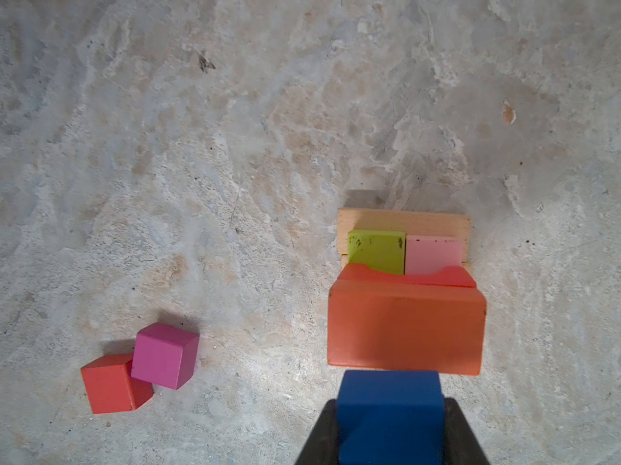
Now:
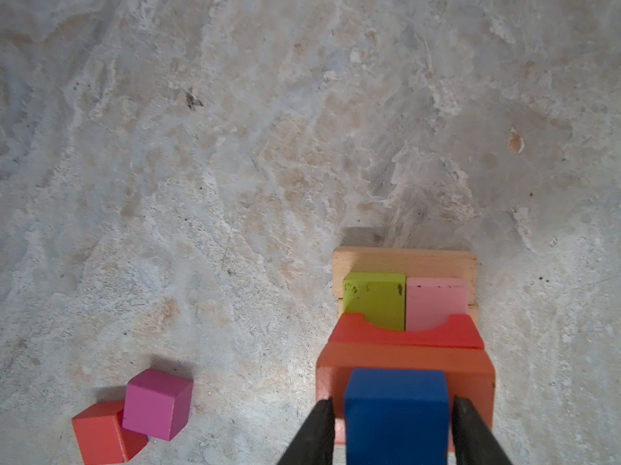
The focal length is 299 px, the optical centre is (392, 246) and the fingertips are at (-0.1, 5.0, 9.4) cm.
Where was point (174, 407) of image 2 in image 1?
[182, 356]
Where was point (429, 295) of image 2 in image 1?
[426, 251]
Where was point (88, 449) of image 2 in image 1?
[97, 397]
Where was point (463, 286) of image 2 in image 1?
[458, 242]
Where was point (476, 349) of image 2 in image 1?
[470, 288]
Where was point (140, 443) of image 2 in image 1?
[147, 393]
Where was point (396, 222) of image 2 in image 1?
[396, 186]
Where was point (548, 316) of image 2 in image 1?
[533, 276]
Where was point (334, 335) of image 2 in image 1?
[342, 276]
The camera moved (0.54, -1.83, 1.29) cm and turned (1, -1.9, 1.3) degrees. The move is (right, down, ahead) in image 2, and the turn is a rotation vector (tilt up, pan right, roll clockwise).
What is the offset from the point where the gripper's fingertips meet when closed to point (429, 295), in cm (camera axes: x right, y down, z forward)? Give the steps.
In image 1: (426, 251)
Lens distortion: small
Corrected for the turn = (426, 251) rotated by (-1, 1.9, -1.3) degrees = (436, 255)
Disparity in y = 255 - 295 = -40 px
Pixels from centre = 255 - 246 = 9 px
Depth = (focal length * move down - pixels from centre * move ahead) / disparity = (299 * (-1.83) - 9 * 1.29) / (-40) = (-547.17 - 11.61) / (-40) = -558.78 / (-40) = 14.0 cm
Right of the camera ≈ 1.7 cm
Down from the camera ≈ 2.1 cm
From the fingertips = (right, down, depth) - fingertips = (1.7, 2.1, 14.0) - (-0.1, 5.0, 9.4) = (1.8, -2.9, 4.6) cm
Between the fingers? no
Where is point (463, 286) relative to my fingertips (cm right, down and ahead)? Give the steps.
In image 1: (458, 242)
Lens distortion: small
Corrected for the turn = (458, 242) rotated by (-1, 1.9, -1.3) degrees = (468, 246)
Disparity in y = 246 - 286 = -40 px
Pixels from centre = 246 - 246 = 0 px
Depth = (focal length * move down - pixels from centre * move ahead) / disparity = (299 * (-1.83) - 0 * 1.29) / (-40) = (-547.17 - 0) / (-40) = -547.17 / (-40) = 13.7 cm
Right of the camera = (x - centre x) * depth / focal length = (463 - 392) * 13.7 / 299 = 3.3 cm
Down from the camera = (y - centre y) * depth / focal length = (286 - 246) * 13.7 / 299 = 1.8 cm
From the fingertips = (right, down, depth) - fingertips = (3.3, 1.8, 13.7) - (-0.1, 5.0, 9.4) = (3.4, -3.2, 4.3) cm
Between the fingers? no
